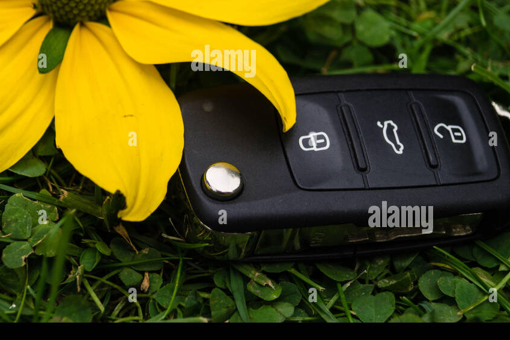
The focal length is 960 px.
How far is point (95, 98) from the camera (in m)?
0.206
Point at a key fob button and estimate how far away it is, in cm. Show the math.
Location: (320, 146)
Endpoints: (307, 94), (330, 188)
Size in the image = √((330 − 307)² + (188 − 94)²) = 97 px
Actual size ≈ 2.1 cm
Depth = focal length × actual size / size in the image = 960 × 2.1 / 97 = 20.8 cm
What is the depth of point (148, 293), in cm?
21.1
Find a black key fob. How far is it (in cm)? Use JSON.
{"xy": [351, 167], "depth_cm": 20.7}
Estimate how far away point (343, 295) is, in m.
0.212
